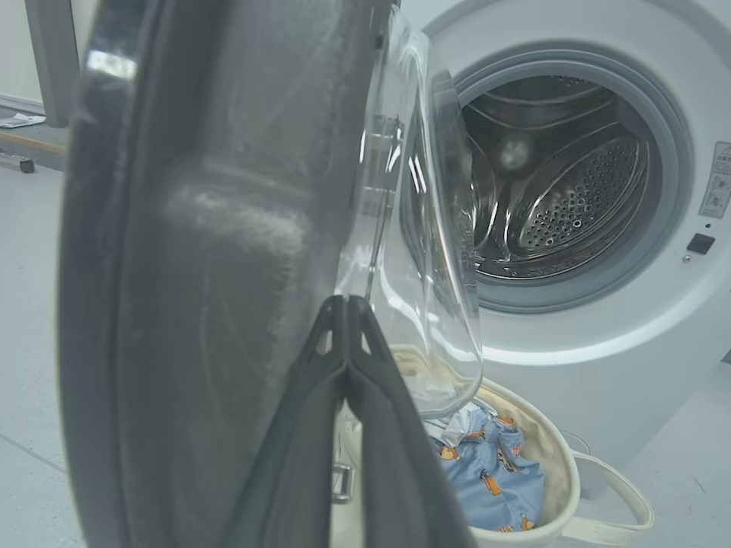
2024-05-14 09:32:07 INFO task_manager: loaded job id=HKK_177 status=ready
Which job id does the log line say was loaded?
HKK_177

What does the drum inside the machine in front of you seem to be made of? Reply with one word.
Metal

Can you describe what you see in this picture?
My gripper is in front of a white front-loading washing machine with its door open, and below it is a cream basket holding blue patterned fabric.

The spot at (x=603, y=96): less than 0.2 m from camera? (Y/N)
N

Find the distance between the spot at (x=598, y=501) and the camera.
I'd estimate 0.651 m.

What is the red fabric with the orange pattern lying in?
The fabric is blue; it's in a cream basket.

